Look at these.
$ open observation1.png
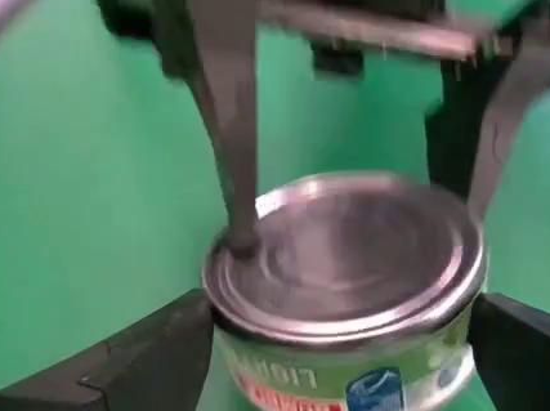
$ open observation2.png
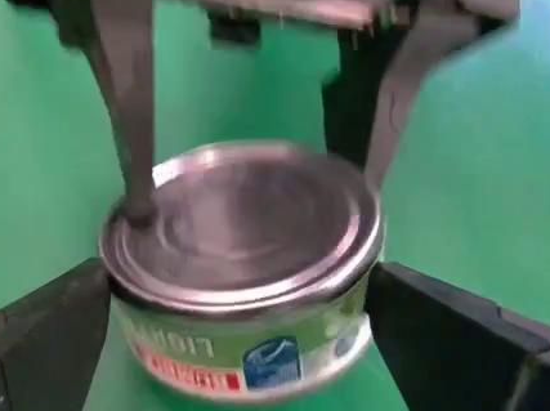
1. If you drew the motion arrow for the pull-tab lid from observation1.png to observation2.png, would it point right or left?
left
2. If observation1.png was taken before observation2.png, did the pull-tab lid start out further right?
yes
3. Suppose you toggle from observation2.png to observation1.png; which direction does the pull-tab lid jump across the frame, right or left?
right
